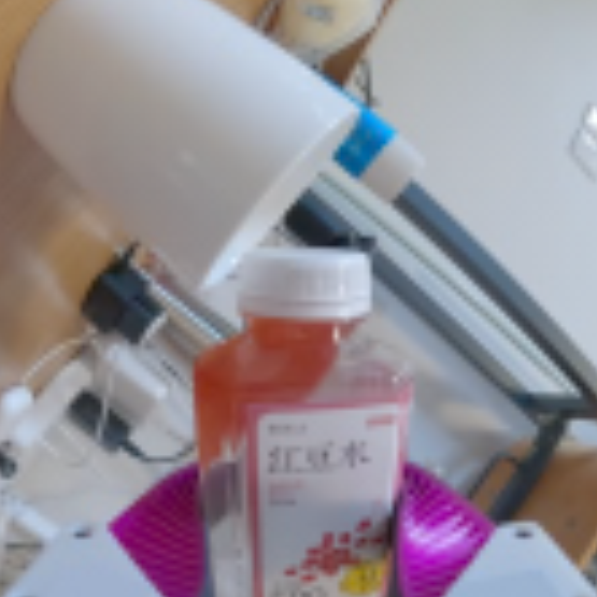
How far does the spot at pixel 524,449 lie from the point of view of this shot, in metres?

0.541 metres

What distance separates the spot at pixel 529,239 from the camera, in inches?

26.9 inches

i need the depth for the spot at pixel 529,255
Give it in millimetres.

679 millimetres

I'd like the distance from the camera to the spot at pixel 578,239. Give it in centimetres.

70.8 centimetres

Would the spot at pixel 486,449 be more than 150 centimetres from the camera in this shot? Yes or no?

no

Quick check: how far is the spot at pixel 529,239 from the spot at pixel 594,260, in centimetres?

16.1 centimetres

